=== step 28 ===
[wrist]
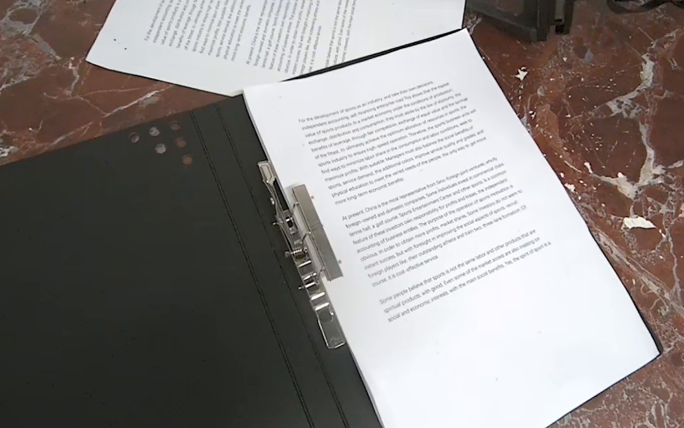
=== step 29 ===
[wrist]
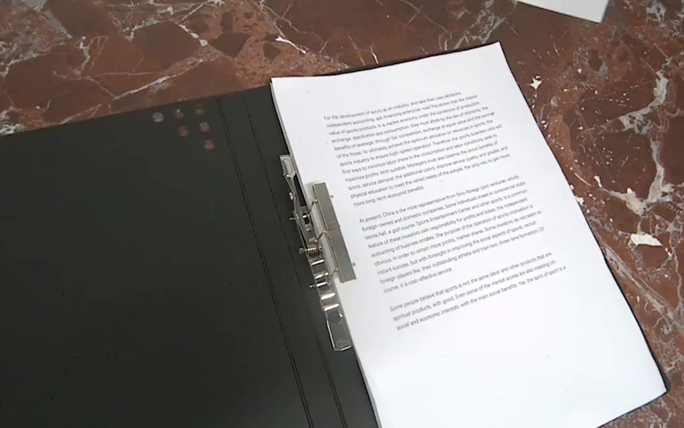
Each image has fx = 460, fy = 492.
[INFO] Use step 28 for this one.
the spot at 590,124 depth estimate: 0.406 metres
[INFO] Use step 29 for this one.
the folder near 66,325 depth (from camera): 0.290 metres
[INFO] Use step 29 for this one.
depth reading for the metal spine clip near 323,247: 0.318 metres
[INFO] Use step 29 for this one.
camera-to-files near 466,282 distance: 0.329 metres
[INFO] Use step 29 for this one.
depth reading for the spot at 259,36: 0.396 metres
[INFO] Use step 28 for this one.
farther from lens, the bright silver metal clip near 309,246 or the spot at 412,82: The spot at 412,82
